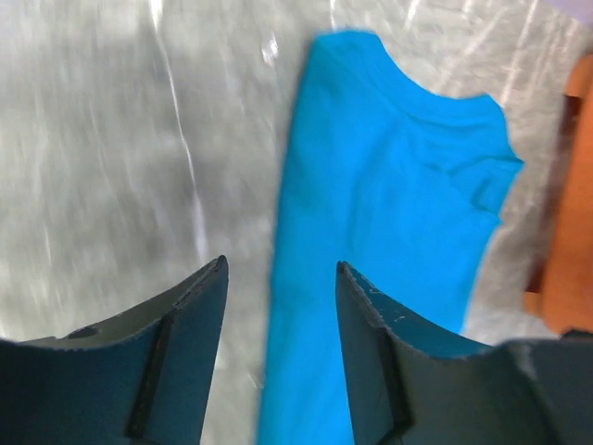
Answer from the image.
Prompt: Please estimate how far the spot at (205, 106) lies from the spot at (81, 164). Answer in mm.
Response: 62 mm

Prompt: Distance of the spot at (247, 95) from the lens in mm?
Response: 188 mm

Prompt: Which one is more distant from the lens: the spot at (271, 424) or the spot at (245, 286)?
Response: the spot at (271, 424)

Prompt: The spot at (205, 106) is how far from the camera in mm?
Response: 177 mm

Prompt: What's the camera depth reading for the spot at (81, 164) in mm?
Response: 153 mm

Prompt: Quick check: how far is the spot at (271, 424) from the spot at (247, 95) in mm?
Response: 213 mm

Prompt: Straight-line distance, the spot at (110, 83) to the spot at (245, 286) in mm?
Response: 125 mm

